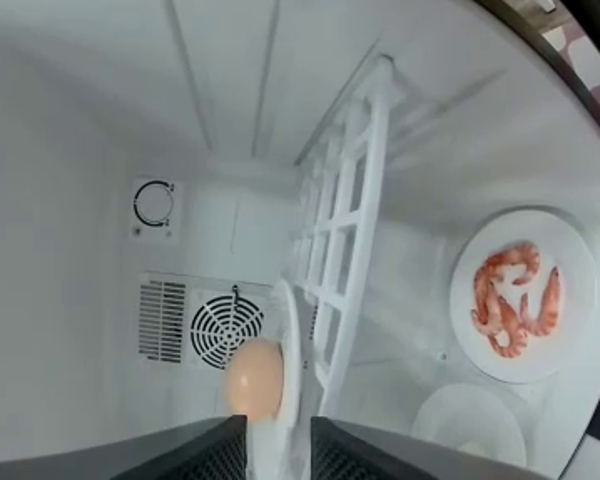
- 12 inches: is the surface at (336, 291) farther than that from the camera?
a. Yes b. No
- b
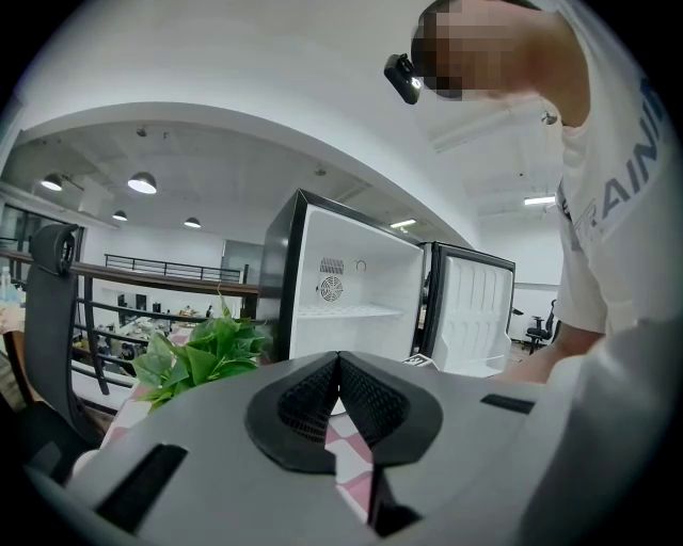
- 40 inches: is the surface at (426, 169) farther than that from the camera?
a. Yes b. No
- a
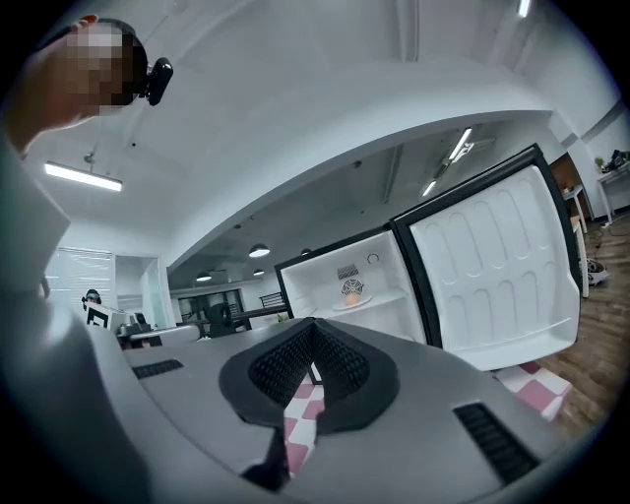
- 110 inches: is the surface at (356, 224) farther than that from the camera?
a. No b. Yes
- b
